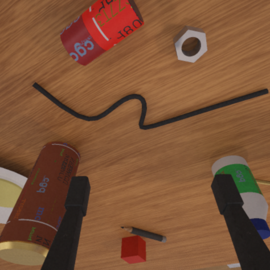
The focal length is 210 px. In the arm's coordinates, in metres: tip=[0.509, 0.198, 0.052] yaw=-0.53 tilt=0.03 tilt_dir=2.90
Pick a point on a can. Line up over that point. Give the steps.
Can: pixel (39, 206)
Going straight down, the gripper lands at: (146, 83)
Offset right in the picture ≈ -0.105 m
Offset up in the picture ≈ -0.084 m
Picture right, in the arm's axes = (cos(yaw), sin(yaw)) = (cos(-0.53), sin(-0.53)) = (0.863, -0.506)
Picture up, in the arm's axes = (-sin(yaw), cos(yaw)) = (0.506, 0.863)
Move = offset right × picture right + offset up × picture up = -0.105 × (0.863, -0.506) + (-0.084) × (0.506, 0.863) = (-0.133, -0.019) m
Goal = tip + move = (0.509, 0.198) + (-0.133, -0.019) = (0.376, 0.179) m
Distance to move = √((-0.133)² + (-0.019)²) = 0.134 m
Already lined up (within 0.02 m)? 0.134 ≥ 0.02, so no
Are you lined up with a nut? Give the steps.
Nut: pixel (195, 50)
Going straight down, the gripper lands at: (146, 83)
Offset right in the picture ≈ 0.044 m
Offset up in the picture ≈ 0.036 m
Picture right, in the arm's axes = (cos(yaw), sin(yaw)) = (cos(-0.53), sin(-0.53)) = (0.863, -0.506)
Picture up, in the arm's axes = (-sin(yaw), cos(yaw)) = (0.506, 0.863)
Move = offset right × picture right + offset up × picture up = 0.044 × (0.863, -0.506) + 0.036 × (0.506, 0.863) = (0.056, 0.009) m
Goal = tip + move = (0.509, 0.198) + (0.056, 0.009) = (0.565, 0.207) m
Distance to move = √(0.056² + 0.009²) = 0.057 m
Lined up (within 0.02 m)? 0.057 ≥ 0.02, so no
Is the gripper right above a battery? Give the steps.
Battery: pixel (101, 28)
Going straight down, the gripper lands at: (146, 83)
Offset right in the picture ≈ -0.036 m
Offset up in the picture ≈ 0.063 m
Picture right, in the arm's axes = (cos(yaw), sin(yaw)) = (cos(-0.53), sin(-0.53)) = (0.863, -0.506)
Picture up, in the arm's axes = (-sin(yaw), cos(yaw)) = (0.506, 0.863)
Move = offset right × picture right + offset up × picture up = -0.036 × (0.863, -0.506) + 0.063 × (0.506, 0.863) = (0.001, 0.073) m
Goal = tip + move = (0.509, 0.198) + (0.001, 0.073) = (0.510, 0.271) m
Distance to move = √(0.001² + 0.073²) = 0.073 m
Lined up (within 0.02 m)? 0.073 ≥ 0.02, so no
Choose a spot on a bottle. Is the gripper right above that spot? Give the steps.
Bottle: pixel (246, 190)
Going straight down, the gripper lands at: (146, 83)
Offset right in the picture ≈ 0.121 m
Offset up in the picture ≈ -0.112 m
Picture right, in the arm's axes = (cos(yaw), sin(yaw)) = (cos(-0.53), sin(-0.53)) = (0.863, -0.506)
Picture up, in the arm's axes = (-sin(yaw), cos(yaw)) = (0.506, 0.863)
Move = offset right × picture right + offset up × picture up = 0.121 × (0.863, -0.506) + (-0.112) × (0.506, 0.863) = (0.048, -0.158) m
Goal = tip + move = (0.509, 0.198) + (0.048, -0.158) = (0.557, 0.040) m
Distance to move = √(0.048² + (-0.158)²) = 0.165 m
Lined up (within 0.02 m)? 0.165 ≥ 0.02, so no
